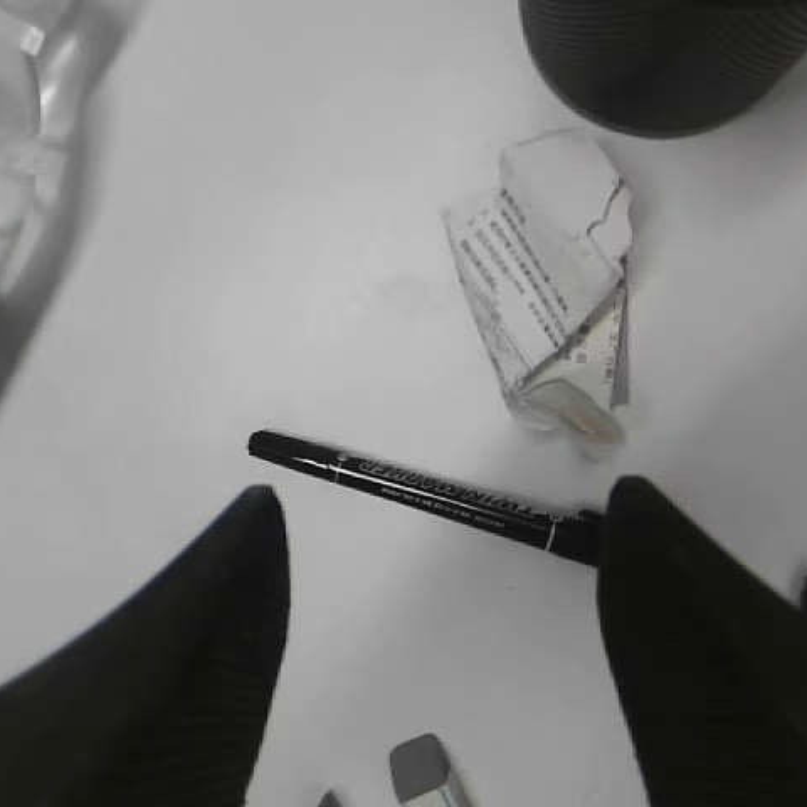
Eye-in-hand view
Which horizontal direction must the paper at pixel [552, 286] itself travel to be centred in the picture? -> left
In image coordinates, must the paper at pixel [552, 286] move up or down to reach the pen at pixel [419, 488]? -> down
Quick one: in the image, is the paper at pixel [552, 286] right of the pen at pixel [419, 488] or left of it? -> right
